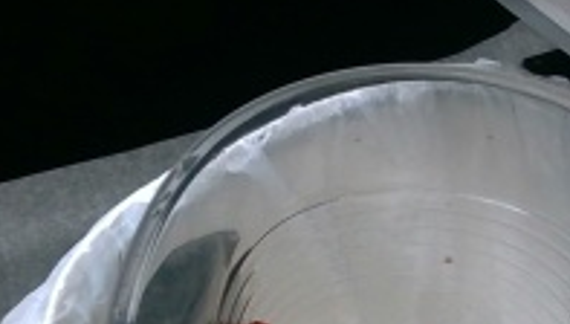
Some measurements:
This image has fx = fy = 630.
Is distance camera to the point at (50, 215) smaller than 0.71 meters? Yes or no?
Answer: no
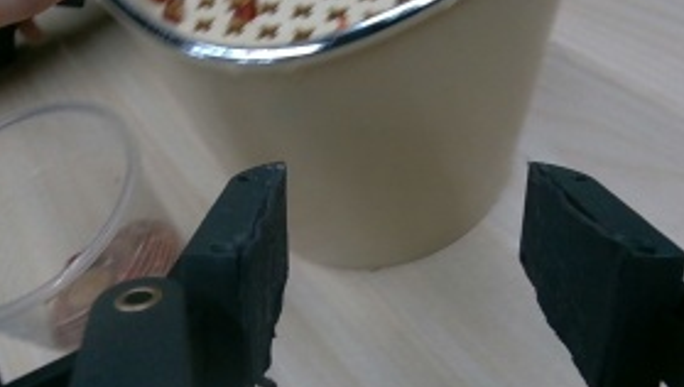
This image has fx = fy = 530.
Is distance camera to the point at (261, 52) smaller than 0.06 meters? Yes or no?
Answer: no
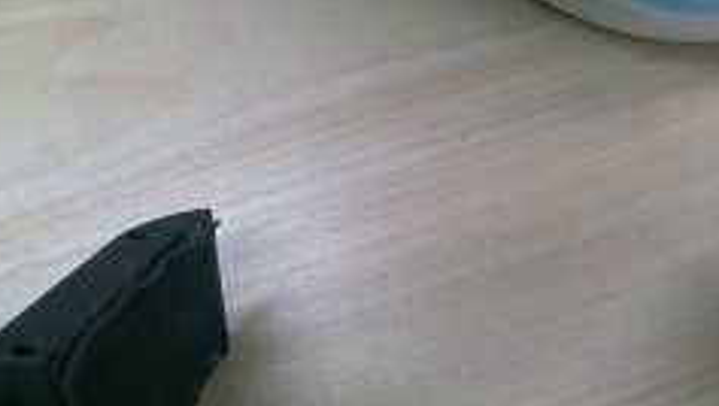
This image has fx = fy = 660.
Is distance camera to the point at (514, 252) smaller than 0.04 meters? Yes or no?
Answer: no
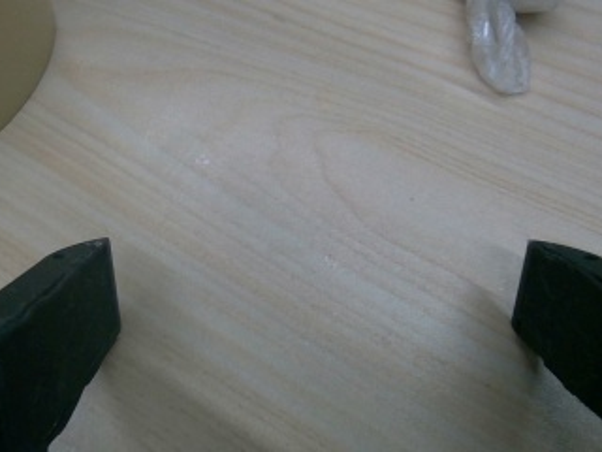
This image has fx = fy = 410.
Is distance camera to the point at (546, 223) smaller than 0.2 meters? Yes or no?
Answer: yes
